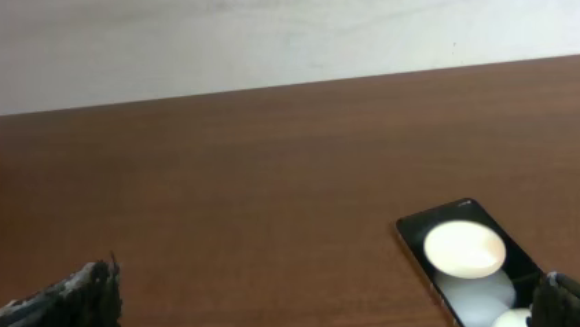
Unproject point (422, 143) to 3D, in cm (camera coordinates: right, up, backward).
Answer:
(13.8, 2.1, -45.2)

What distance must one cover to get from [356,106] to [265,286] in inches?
11.31

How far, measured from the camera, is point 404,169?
42.1 centimetres

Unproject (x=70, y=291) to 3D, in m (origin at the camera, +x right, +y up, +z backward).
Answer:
(-0.039, -0.023, -0.085)

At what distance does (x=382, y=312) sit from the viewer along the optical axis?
29.4 centimetres

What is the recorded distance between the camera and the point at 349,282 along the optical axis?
0.32 meters

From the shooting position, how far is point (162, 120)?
0.61m

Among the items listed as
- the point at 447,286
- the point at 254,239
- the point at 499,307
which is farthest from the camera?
the point at 254,239

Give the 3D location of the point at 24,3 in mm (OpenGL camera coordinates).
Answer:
(-347, 211, -607)

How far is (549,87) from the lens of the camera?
50.4 centimetres

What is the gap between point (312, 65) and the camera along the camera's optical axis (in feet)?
2.02

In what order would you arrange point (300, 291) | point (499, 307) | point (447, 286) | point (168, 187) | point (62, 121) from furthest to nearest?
point (62, 121), point (168, 187), point (300, 291), point (447, 286), point (499, 307)

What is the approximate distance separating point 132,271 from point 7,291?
0.10 metres

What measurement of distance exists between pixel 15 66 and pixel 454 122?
1.982 ft

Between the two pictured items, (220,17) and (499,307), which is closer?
(499,307)

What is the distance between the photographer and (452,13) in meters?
0.55

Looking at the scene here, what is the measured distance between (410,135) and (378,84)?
0.458ft

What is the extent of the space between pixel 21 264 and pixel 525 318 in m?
0.40

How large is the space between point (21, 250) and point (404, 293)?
0.34 m

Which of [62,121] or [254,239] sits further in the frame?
[62,121]

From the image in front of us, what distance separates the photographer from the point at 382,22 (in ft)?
1.87

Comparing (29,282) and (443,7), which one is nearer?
(29,282)

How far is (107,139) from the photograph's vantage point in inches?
23.10
